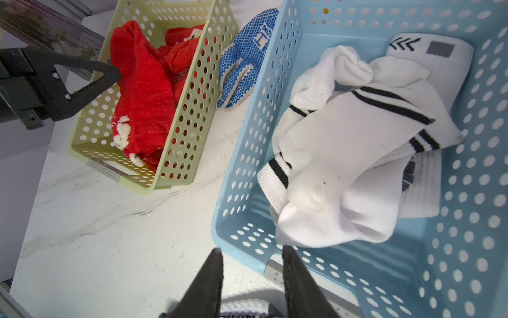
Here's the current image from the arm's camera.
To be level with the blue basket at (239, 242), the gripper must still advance 64 millimetres.
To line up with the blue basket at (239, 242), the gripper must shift left.
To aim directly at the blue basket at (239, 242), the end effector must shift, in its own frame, down.
